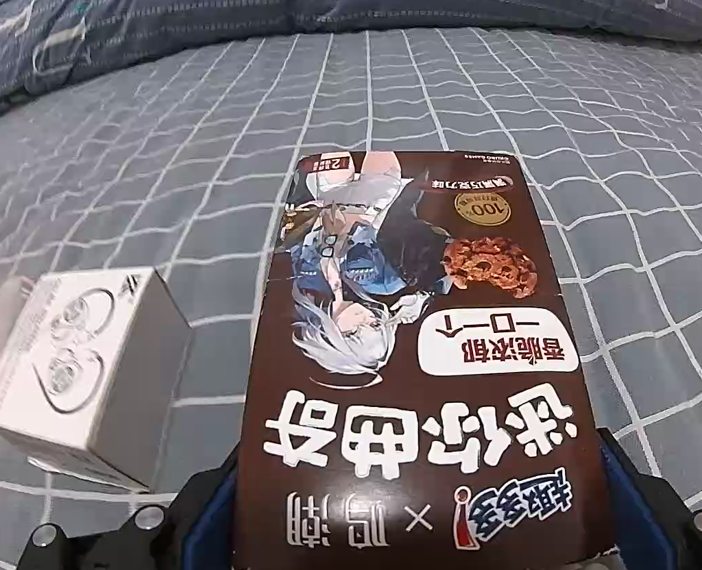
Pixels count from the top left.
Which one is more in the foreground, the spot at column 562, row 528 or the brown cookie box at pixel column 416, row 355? spot at column 562, row 528
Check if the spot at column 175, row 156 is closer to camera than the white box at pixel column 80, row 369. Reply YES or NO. NO
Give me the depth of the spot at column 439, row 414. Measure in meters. 0.092
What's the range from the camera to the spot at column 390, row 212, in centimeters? 13.9
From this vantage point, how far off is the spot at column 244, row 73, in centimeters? 44.1
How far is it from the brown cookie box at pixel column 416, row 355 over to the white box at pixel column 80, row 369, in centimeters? 10.9
